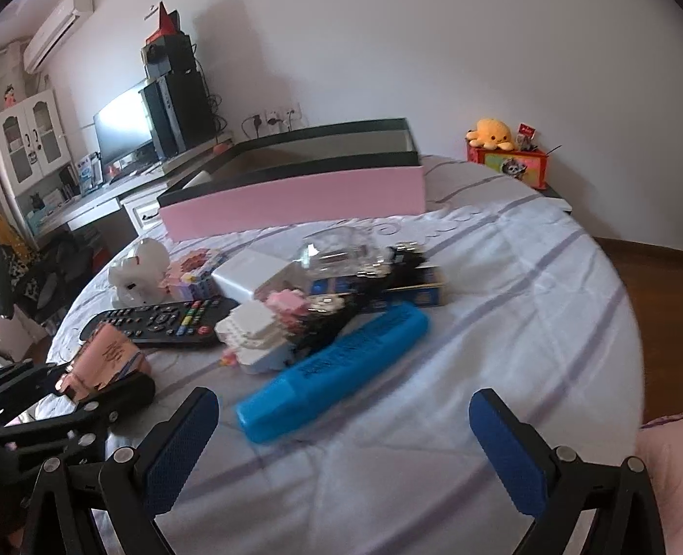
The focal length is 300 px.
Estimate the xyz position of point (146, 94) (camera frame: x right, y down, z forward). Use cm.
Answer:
(-78.6, -77.3, 86.3)

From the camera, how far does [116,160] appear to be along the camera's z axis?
48.94 inches

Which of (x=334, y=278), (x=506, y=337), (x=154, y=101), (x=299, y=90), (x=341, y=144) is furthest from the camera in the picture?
(x=299, y=90)

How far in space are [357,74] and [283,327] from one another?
1.277 meters

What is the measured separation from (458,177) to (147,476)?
1.177 ft

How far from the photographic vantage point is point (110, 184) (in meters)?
1.251

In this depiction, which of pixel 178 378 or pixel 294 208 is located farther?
pixel 294 208

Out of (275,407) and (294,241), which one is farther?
(294,241)

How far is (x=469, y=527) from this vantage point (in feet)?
0.224

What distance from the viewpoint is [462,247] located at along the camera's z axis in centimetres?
20.2

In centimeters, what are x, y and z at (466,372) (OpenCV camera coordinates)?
(5.6, 4.2, 12.2)

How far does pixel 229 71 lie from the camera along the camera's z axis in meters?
1.091

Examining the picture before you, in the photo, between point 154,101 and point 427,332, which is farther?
point 154,101

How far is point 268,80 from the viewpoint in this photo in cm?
111.4

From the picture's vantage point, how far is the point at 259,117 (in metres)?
1.225

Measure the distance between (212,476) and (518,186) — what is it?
1.200ft

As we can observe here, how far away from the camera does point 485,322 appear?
14.3 centimetres

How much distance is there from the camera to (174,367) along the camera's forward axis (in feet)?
0.501

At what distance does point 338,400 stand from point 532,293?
0.419ft

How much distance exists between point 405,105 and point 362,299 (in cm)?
124.7

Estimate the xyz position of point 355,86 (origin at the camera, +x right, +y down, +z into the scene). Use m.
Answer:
(0.059, -0.816, 1.094)

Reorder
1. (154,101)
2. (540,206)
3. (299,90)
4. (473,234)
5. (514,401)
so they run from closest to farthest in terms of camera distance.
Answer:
(514,401)
(473,234)
(540,206)
(154,101)
(299,90)

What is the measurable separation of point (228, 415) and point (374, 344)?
77 millimetres
